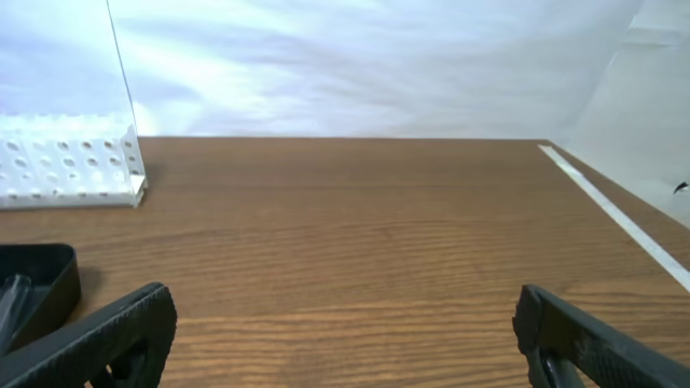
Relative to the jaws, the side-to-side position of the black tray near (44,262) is 10.1 in left.
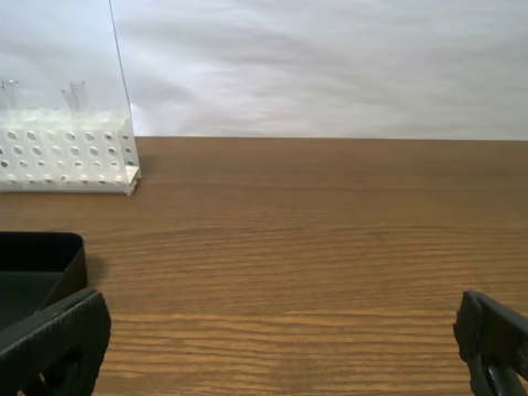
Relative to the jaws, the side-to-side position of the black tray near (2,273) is 10.4 in left.
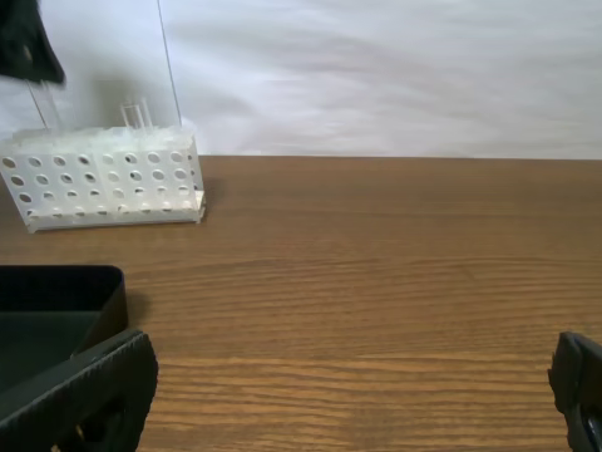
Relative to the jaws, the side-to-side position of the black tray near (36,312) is 10.3 in left.
